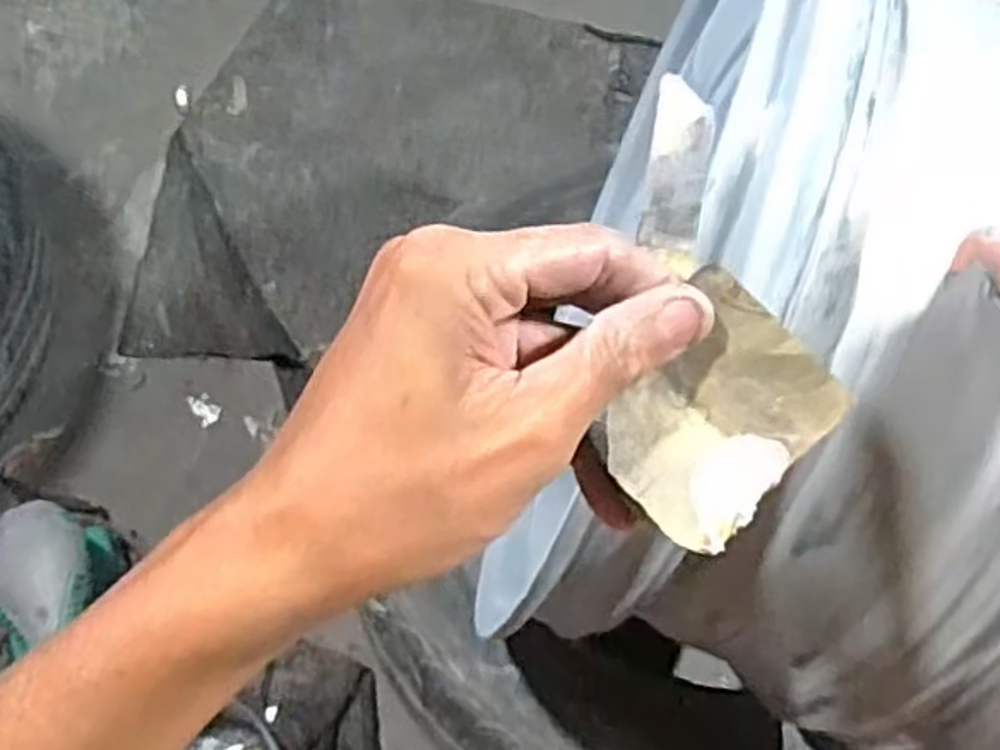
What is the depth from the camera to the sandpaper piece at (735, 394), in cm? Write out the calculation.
Opposite edges: (783, 327), (626, 500)
True size across the line of sight ≈ 6.3 cm
Size in the image = √((783 - 626)² + (500 - 327)²) = 234 px
Focal length ≈ 970 px
Depth = focal length · true size / size in the image = 970 · 6.3 / 234 = 26.1 cm
